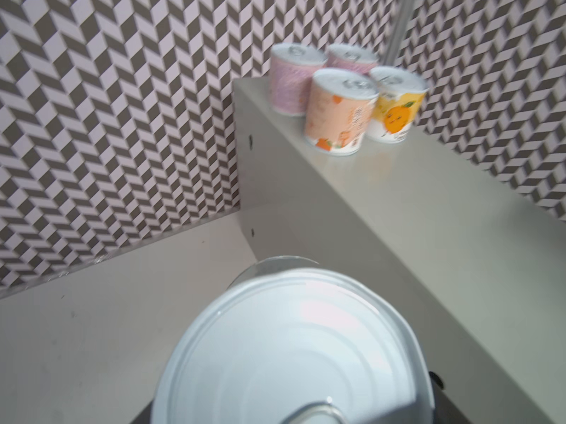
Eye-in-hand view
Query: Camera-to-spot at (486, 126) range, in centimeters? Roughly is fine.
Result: 58cm
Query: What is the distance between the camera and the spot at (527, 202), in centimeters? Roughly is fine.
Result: 26cm
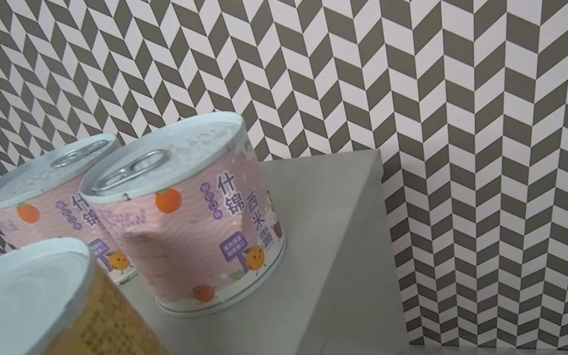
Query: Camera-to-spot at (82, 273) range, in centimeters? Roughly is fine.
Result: 10cm
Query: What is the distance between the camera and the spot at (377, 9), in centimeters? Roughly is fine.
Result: 34cm
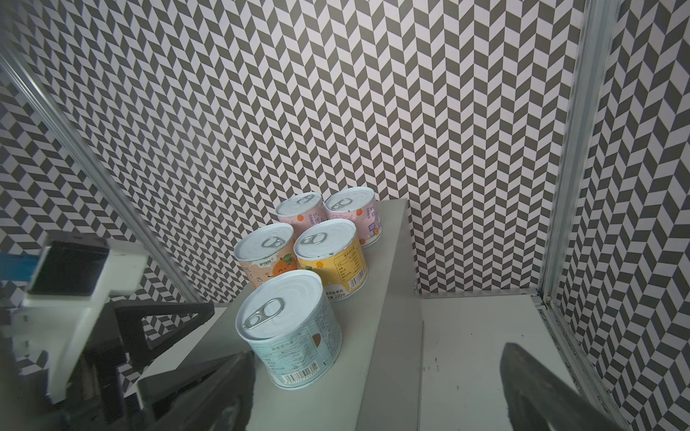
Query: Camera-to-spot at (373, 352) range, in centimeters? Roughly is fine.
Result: 22cm
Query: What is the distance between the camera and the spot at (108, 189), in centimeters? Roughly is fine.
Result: 70cm
